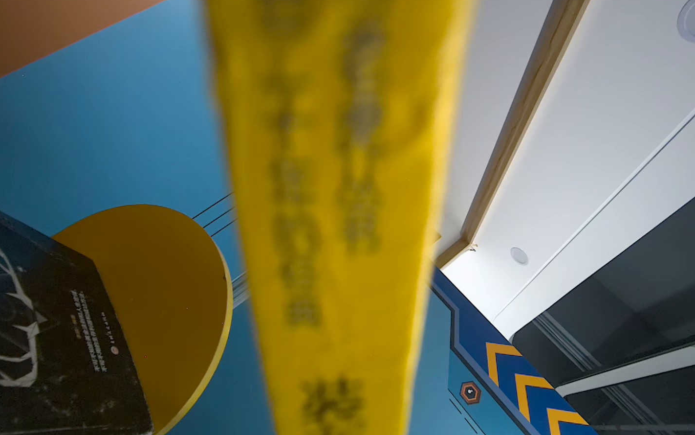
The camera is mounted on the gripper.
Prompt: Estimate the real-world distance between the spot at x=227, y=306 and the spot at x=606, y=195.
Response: The distance is about 6.0 feet.

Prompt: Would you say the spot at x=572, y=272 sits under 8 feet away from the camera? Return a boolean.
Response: True

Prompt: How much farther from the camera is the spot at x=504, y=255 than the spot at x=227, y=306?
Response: It's 6.9 feet farther away.

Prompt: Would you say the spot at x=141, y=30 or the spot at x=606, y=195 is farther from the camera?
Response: the spot at x=606, y=195

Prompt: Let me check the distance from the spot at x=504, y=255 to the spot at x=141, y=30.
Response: Roughly 8.0 feet.

